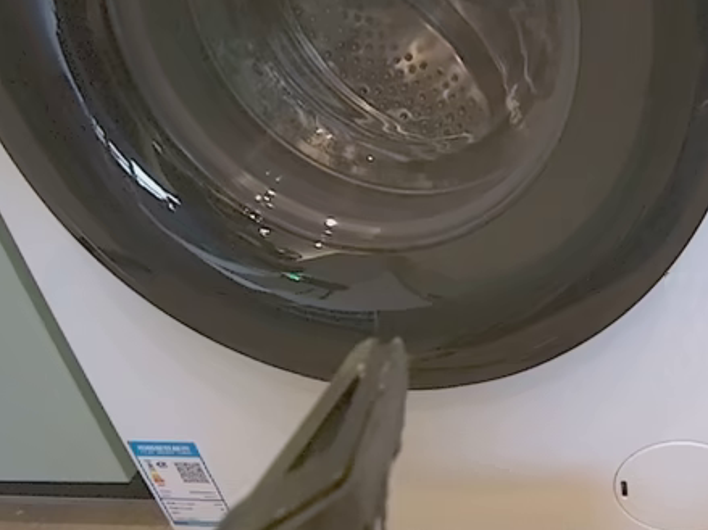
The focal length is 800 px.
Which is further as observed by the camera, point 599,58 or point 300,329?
point 300,329

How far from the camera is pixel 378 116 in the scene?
541mm

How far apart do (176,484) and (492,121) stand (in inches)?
18.51

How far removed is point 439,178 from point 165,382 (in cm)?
30.7

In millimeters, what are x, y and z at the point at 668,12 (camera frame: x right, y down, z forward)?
(164, -136, 396)

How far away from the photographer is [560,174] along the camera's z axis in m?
0.480

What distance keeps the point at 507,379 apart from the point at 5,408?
475mm

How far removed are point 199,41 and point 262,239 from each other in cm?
13.8

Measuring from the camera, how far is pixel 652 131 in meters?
0.432

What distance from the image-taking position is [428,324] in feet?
1.810

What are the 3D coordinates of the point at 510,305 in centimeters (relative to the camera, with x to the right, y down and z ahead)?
(10.1, 2.7, 52.1)

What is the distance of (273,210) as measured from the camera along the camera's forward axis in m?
0.586

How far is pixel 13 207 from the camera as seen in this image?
2.142ft

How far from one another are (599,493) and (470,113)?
0.340 meters

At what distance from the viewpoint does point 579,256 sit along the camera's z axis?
487 mm

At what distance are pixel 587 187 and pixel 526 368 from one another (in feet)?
0.451

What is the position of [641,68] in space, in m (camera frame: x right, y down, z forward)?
(0.158, -0.111, 0.422)

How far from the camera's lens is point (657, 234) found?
45.4 cm

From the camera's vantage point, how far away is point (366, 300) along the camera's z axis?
56.7cm
